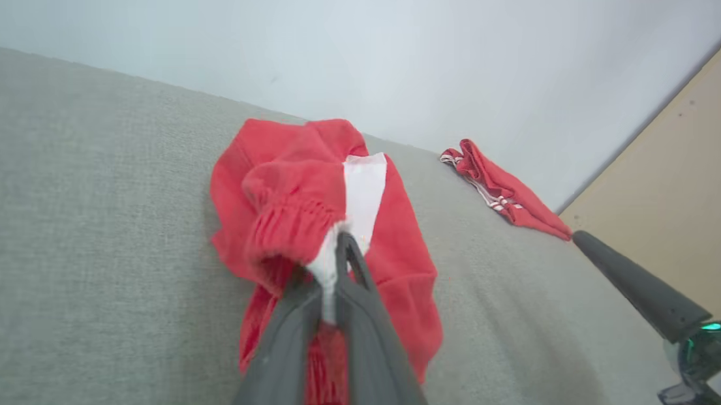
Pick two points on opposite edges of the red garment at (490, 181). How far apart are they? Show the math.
True span ≈ 23.0 cm
Endpoints: (450, 148), (558, 237)
Span in pixels = √((558 - 450)² + (237 - 148)²) = 140 px
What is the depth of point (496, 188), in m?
0.468
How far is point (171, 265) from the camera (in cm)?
16.9
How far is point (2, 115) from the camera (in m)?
0.194
